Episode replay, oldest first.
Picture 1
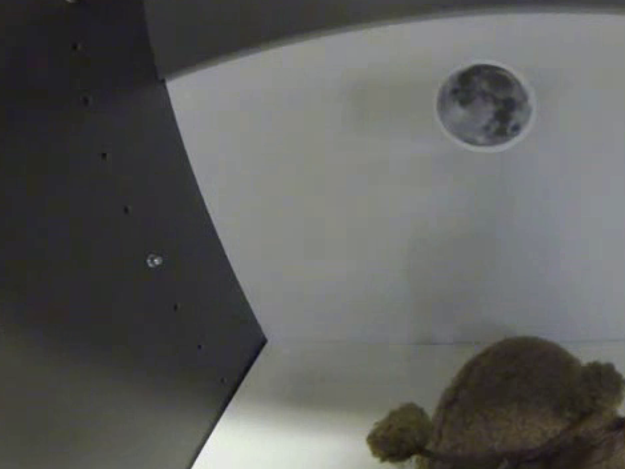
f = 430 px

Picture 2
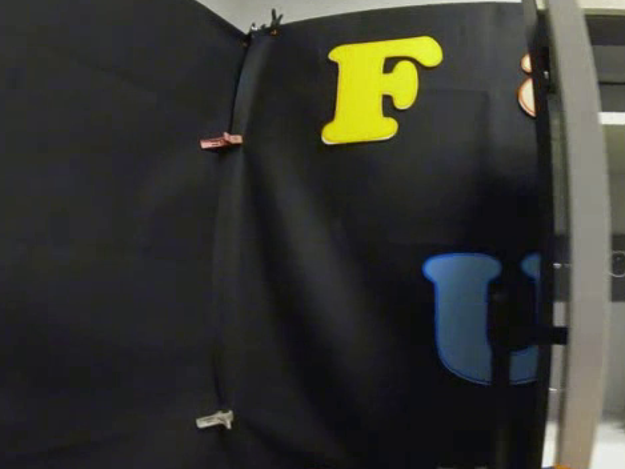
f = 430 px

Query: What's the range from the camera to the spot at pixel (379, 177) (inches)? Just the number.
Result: 37.3
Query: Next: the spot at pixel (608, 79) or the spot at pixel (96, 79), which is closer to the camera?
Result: spot at pixel (608, 79)
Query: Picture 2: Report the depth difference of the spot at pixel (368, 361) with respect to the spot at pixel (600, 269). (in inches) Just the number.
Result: 31.2
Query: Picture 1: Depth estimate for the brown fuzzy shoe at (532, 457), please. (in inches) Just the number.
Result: 3.7
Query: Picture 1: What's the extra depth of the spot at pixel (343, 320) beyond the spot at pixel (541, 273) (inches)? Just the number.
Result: 2.5
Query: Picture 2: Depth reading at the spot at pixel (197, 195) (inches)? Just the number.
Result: 37.5
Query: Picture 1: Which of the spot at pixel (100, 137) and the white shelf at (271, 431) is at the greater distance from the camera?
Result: white shelf at (271, 431)
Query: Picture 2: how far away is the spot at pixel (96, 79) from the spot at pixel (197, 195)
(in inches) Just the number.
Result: 15.2
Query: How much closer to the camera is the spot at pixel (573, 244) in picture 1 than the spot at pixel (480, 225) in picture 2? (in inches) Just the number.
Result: 27.1
